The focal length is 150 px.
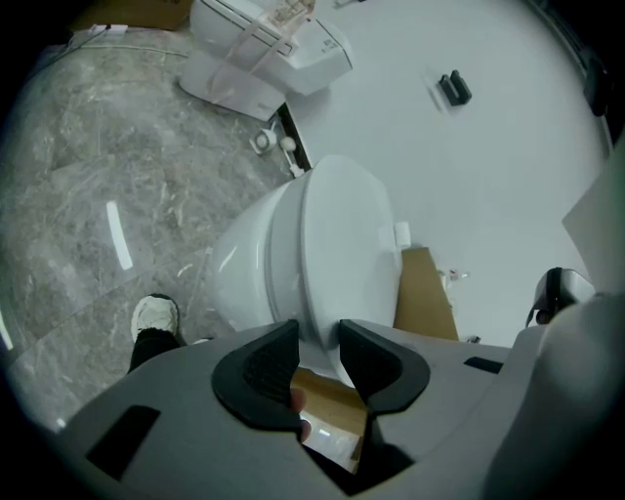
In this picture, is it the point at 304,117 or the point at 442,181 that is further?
the point at 304,117

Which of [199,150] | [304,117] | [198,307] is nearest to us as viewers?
[198,307]

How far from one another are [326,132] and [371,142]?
0.957ft

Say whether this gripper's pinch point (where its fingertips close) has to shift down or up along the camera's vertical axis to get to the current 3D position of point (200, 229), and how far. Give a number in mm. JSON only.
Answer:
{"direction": "up", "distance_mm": 116}

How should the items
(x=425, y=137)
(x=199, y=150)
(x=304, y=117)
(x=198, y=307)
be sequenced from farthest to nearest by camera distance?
(x=304, y=117), (x=425, y=137), (x=199, y=150), (x=198, y=307)

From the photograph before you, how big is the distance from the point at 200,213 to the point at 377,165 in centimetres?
87.1

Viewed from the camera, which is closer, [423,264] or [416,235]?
[423,264]

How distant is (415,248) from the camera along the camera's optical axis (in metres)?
0.790

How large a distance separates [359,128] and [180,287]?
3.577 feet

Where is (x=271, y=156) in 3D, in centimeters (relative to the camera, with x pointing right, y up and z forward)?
(-25.9, 53.4, 75.7)

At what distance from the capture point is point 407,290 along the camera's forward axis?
0.474 metres

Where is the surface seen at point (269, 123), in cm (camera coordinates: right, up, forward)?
(-31.1, 81.9, 77.1)

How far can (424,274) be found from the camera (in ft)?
1.728

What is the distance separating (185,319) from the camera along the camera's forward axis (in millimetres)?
322

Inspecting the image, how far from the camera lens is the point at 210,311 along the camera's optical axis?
39.1 cm

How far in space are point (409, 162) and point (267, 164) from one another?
2.509 feet

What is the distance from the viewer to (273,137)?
2.108 feet

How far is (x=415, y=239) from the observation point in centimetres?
77.4

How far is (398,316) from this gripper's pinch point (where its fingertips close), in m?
0.385

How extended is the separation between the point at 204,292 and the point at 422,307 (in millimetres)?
673

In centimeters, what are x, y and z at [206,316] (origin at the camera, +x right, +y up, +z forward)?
(-34.4, -21.3, 37.6)

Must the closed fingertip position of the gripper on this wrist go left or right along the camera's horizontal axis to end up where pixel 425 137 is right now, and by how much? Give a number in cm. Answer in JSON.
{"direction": "right", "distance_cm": 55.4}

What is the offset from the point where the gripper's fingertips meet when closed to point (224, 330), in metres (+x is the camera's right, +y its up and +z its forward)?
(-0.315, -0.218, 0.299)

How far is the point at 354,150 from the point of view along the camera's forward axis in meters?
0.760

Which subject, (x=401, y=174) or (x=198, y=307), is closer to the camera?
(x=198, y=307)

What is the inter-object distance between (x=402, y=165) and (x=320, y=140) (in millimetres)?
524

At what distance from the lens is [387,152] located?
2.240ft
